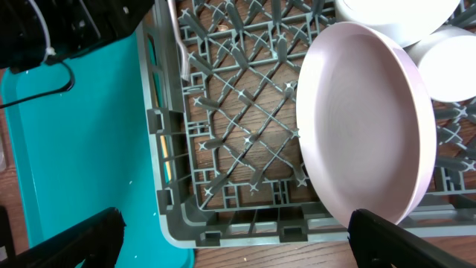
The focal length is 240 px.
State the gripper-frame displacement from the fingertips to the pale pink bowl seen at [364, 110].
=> right by 11.4 cm; up by 0.0 cm; forward by 13.3 cm
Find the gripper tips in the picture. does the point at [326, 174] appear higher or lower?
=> higher
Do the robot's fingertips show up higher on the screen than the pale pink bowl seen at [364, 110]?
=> no
